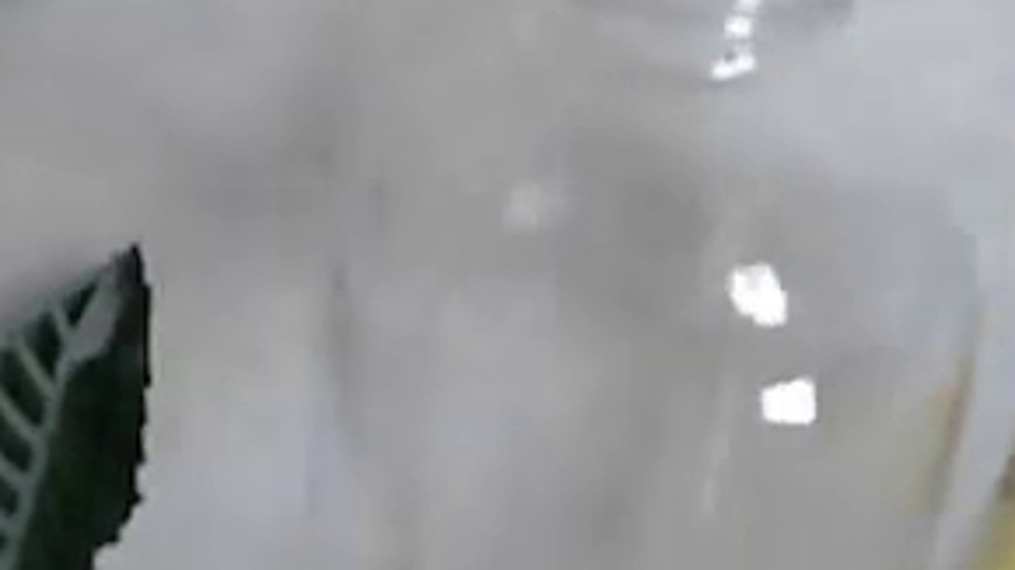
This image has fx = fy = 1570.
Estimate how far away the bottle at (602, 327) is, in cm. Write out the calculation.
Physical span ≈ 5.3 cm
Opposite edges: (338, 317), (967, 343)
Apparent span = sqrt((967 - 338)^2 + (343 - 317)^2) = 630 px
Distance = focal length * physical span / apparent span = 1570 * 5.3 / 630 = 13.2 cm
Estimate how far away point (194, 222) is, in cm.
12.9
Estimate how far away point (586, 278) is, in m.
0.131
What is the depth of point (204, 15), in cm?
12.3
